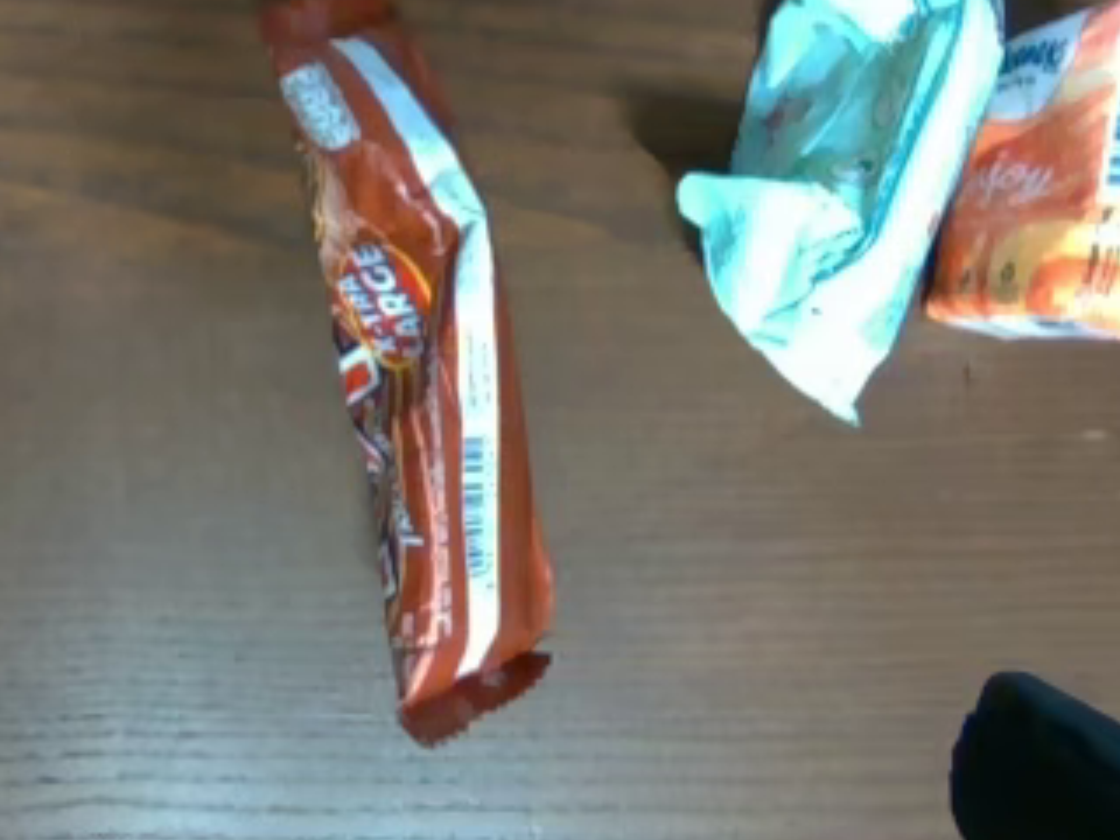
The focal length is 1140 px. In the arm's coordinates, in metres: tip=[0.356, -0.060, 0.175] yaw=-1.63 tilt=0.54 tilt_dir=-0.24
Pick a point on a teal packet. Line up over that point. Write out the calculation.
Teal packet: at (880, 54)
Spot straight below the gripper: (327, 529)
Offset right in the picture: about 0.122 m
Offset up in the picture: about 0.110 m
Picture right, in the arm's axes = (cos(yaw), sin(yaw)) = (cos(-1.63), sin(-1.63)) = (-0.059, -0.998)
Picture up, in the arm's axes = (-sin(yaw), cos(yaw)) = (0.998, -0.059)
Move = offset right * picture right + offset up * picture up = 0.122 * (-0.059, -0.998) + 0.110 * (0.998, -0.059) = (0.103, -0.128) m
Goal = tip + move = (0.356, -0.060) + (0.103, -0.128) = (0.459, -0.188) m
Length of the move = sqrt(0.103^2 + (-0.128)^2) = 0.164 m
Lined up before moving (within 0.02 m)? 0.164 >= 0.02, so no
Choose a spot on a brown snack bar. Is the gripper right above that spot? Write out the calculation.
Brown snack bar: at (407, 253)
Spot straight below the gripper: (327, 529)
Offset right in the picture: about 0.016 m
Offset up in the picture: about 0.064 m
Picture right, in the arm's axes = (cos(yaw), sin(yaw)) = (cos(-1.63), sin(-1.63)) = (-0.059, -0.998)
Picture up, in the arm's axes = (-sin(yaw), cos(yaw)) = (0.998, -0.059)
Move = offset right * picture right + offset up * picture up = 0.016 * (-0.059, -0.998) + 0.064 * (0.998, -0.059) = (0.063, -0.020) m
Goal = tip + move = (0.356, -0.060) + (0.063, -0.020) = (0.419, -0.080) m
Length of the move = sqrt(0.063^2 + (-0.020)^2) = 0.066 m
Lined up (within 0.02 m)? 0.066 >= 0.02, so no
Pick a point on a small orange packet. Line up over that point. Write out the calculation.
Small orange packet: at (1051, 264)
Spot straight below the gripper: (327, 529)
Offset right in the picture: about 0.156 m
Offset up in the picture: about 0.062 m
Picture right, in the arm's axes = (cos(yaw), sin(yaw)) = (cos(-1.63), sin(-1.63)) = (-0.059, -0.998)
Picture up, in the arm's axes = (-sin(yaw), cos(yaw)) = (0.998, -0.059)
Move = offset right * picture right + offset up * picture up = 0.156 * (-0.059, -0.998) + 0.062 * (0.998, -0.059) = (0.053, -0.159) m
Goal = tip + move = (0.356, -0.060) + (0.053, -0.159) = (0.409, -0.219) m
Length of the move = sqrt(0.053^2 + (-0.159)^2) = 0.168 m
Lined up before moving (within 0.02 m)? 0.168 >= 0.02, so no
